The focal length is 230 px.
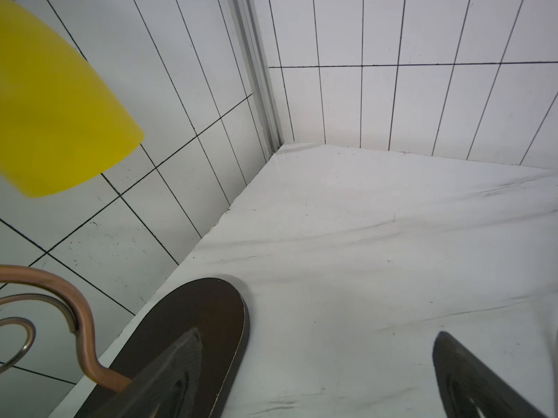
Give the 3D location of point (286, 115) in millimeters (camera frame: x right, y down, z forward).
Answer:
(20, -186, 502)

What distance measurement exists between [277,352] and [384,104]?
0.389 m

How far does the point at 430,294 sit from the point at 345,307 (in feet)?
0.289

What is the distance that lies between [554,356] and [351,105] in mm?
399

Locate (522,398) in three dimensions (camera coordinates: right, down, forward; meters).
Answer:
(0.062, 0.045, 0.052)

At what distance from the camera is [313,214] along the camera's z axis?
13.12 inches

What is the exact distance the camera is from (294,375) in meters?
0.209

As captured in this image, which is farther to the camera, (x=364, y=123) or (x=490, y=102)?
(x=364, y=123)

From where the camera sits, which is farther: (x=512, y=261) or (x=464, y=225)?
(x=464, y=225)

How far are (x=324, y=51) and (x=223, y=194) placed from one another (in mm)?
294

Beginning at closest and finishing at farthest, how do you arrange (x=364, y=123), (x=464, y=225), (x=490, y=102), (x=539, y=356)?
(x=539, y=356)
(x=464, y=225)
(x=490, y=102)
(x=364, y=123)

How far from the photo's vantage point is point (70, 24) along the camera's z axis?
25.6 centimetres

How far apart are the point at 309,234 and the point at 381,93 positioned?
0.265 m

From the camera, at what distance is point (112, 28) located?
283 millimetres

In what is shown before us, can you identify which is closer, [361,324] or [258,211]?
[361,324]

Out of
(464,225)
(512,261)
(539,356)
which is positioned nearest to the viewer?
(539,356)

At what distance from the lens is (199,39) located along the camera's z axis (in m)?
0.371

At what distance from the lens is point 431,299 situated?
0.220 meters

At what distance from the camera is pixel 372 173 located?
1.210 feet

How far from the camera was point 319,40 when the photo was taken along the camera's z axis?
383 millimetres

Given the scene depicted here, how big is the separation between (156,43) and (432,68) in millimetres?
385

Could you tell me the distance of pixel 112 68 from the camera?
29.2 centimetres

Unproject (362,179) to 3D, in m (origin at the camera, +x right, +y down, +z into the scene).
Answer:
(0.135, -0.044, 0.363)
